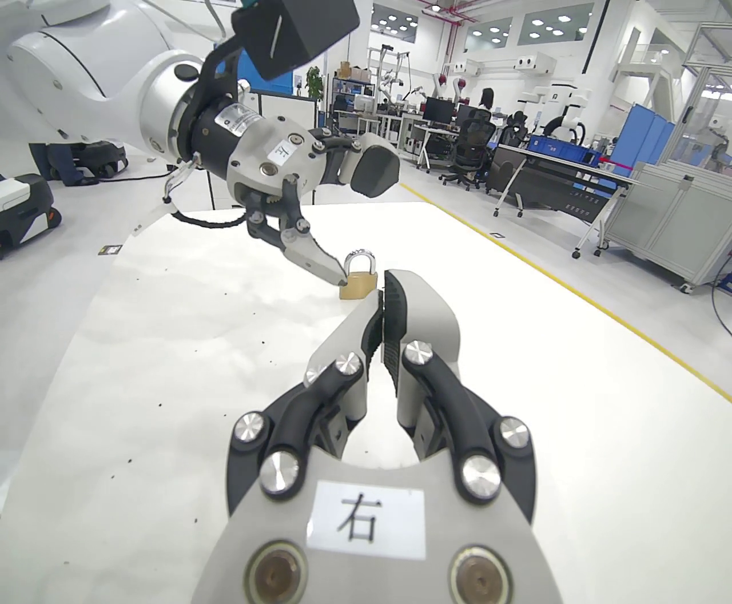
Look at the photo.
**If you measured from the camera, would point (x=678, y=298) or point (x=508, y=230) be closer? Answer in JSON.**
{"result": "point (x=678, y=298)"}

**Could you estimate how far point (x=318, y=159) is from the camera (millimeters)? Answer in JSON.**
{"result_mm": 207}

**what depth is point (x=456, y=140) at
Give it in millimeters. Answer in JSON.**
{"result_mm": 4326}

